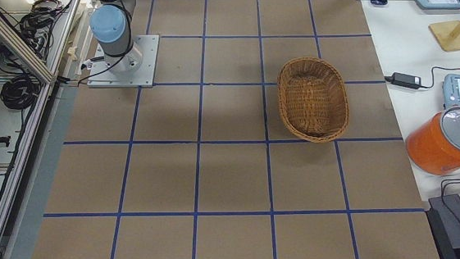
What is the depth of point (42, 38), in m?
2.128
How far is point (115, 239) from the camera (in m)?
0.911
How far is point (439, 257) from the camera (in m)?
0.882
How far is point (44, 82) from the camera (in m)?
1.955
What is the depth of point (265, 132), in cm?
108.4
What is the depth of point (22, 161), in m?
1.722
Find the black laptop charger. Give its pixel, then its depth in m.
(412, 81), 1.248 m
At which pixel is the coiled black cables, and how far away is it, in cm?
(18, 93), 199.2 cm
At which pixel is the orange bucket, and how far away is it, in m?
(453, 138), 0.921 m
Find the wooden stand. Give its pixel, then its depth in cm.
(457, 34), 136.3 cm
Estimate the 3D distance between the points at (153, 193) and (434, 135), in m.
0.918
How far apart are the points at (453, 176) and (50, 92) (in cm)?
219.3
